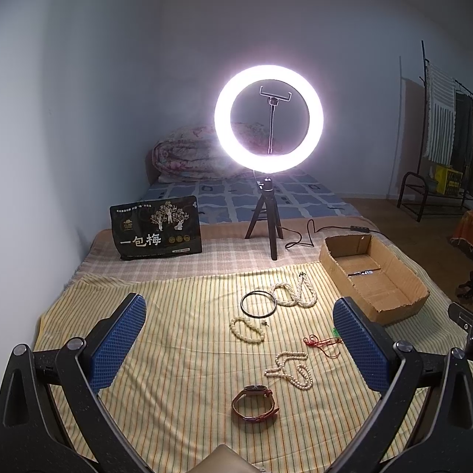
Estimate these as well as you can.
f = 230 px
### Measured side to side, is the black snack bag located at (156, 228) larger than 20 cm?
no

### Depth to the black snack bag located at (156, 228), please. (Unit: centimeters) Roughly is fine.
56 cm

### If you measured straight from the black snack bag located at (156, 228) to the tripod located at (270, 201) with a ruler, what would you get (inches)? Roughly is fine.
12 in

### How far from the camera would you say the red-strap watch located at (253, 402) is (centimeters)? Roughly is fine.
25 cm

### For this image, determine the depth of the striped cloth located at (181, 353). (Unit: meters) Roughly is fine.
0.33 m

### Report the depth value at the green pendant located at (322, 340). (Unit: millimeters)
346 mm

